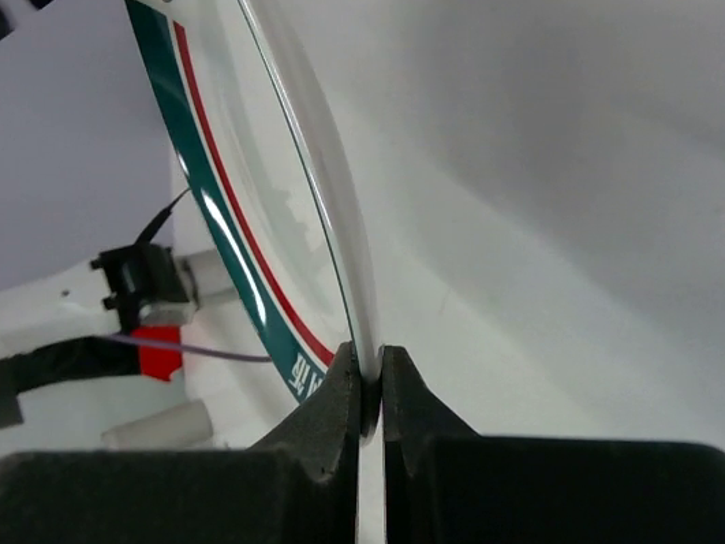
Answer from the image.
(1) From where this photo was taken, how far away is the spot at pixel (423, 73)? Measure in cm.
Solution: 32.5 centimeters
(2) Which has the larger depth value, the spot at pixel (630, 390) or the spot at pixel (706, 37)?
Solution: The spot at pixel (630, 390)
(3) closest to cam between the spot at pixel (272, 238) and the spot at pixel (653, 409)?
Solution: The spot at pixel (272, 238)
(4) Say whether the spot at pixel (295, 431) sits closer to the lens than the spot at pixel (561, 428) does.
Solution: Yes
(5) Estimate, in the real 3D scene, the distance from the spot at pixel (630, 390) to the spot at pixel (295, 431). Measure in cm.
Solution: 22.4 centimeters
